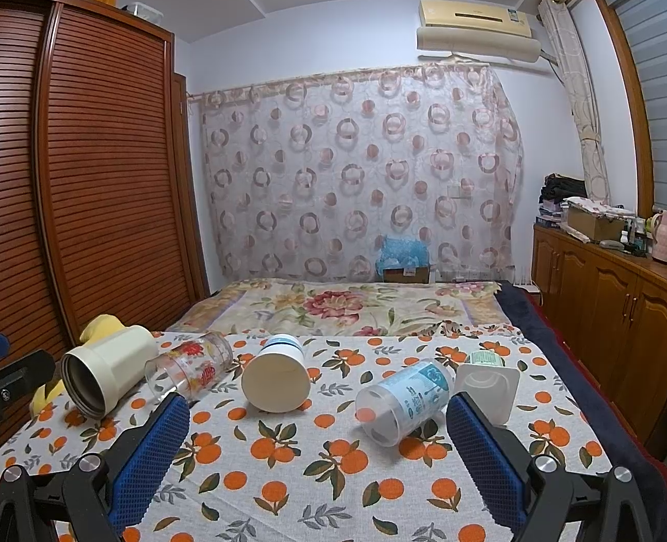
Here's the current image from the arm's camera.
Distance from the surface at (102, 247) to the surface at (102, 85) in cm? Use a full sentence.

Measured point to point, the surface at (102, 85) and the surface at (102, 247) are 62 centimetres apart.

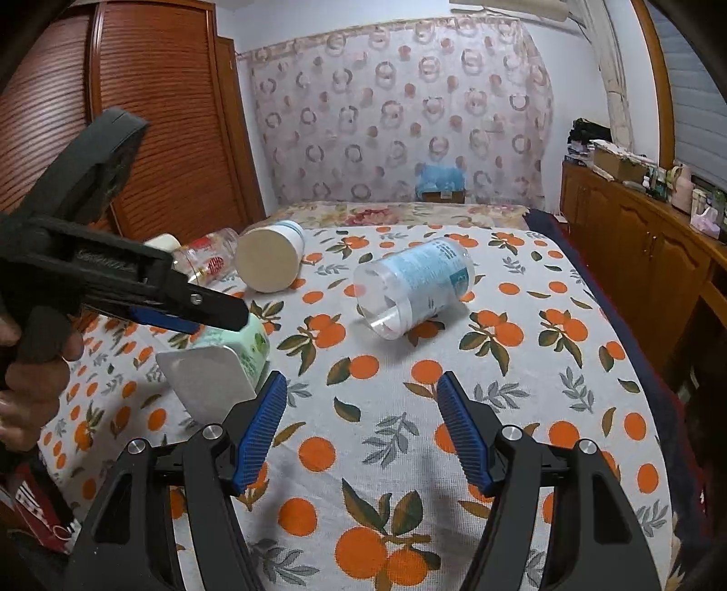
Distance from the surface at (160, 227) to the surface at (382, 320) in cm? Use a full sentence.

Measured point to point, the surface at (382, 320) and the surface at (160, 227) are 106 centimetres apart.

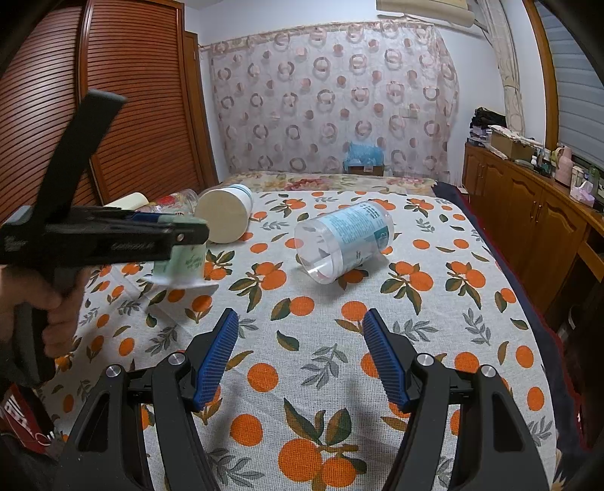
Distance from the surface at (458, 236) to the surface at (128, 110) in cm? Use a full sentence.

Measured point to point, the surface at (128, 110) and the surface at (458, 236) are 127 centimetres apart.

